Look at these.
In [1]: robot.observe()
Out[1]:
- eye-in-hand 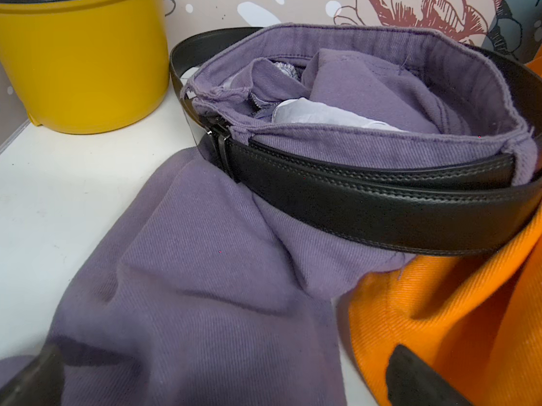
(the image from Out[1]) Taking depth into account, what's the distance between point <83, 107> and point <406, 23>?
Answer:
391 millimeters
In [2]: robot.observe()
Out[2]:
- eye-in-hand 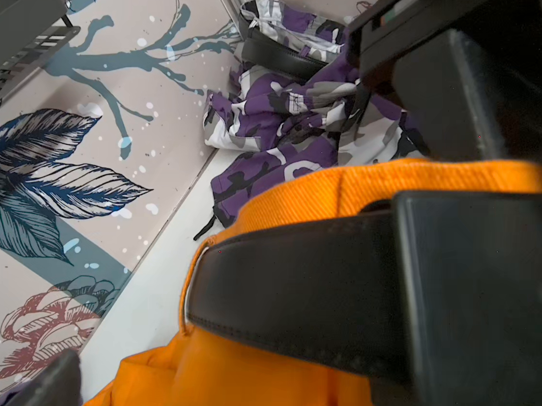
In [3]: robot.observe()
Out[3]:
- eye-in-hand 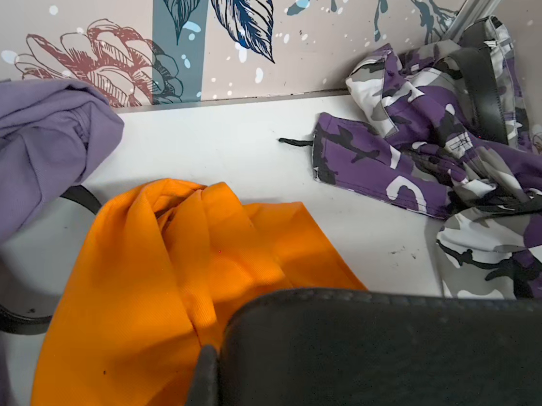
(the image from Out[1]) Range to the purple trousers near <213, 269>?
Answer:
180 millimeters
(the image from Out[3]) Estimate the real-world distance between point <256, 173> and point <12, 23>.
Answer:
363 millimeters
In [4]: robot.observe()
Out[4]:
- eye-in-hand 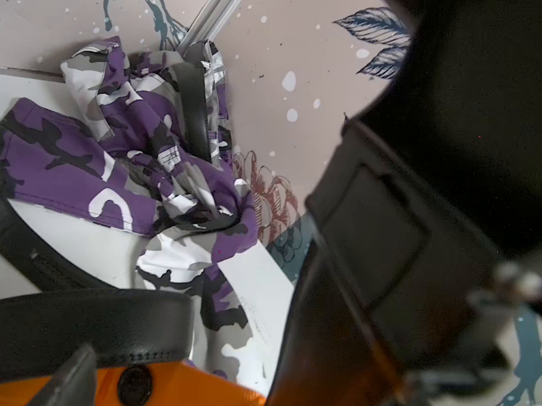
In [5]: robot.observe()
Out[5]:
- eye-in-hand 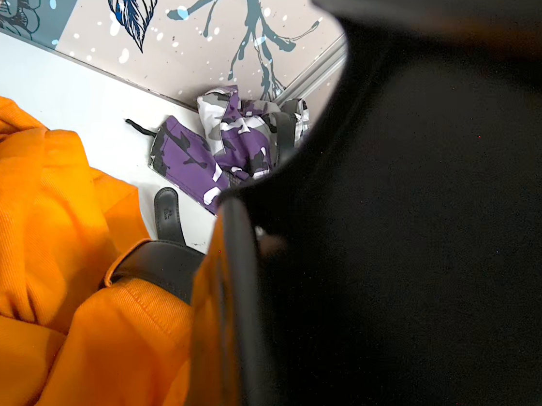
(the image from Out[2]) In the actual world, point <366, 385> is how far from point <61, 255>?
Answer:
552 millimeters
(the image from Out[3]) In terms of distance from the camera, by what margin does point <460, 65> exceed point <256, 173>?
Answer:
91 millimeters
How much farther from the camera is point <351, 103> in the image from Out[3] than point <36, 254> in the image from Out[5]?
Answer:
436 millimeters
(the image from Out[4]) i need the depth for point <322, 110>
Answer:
617 millimeters
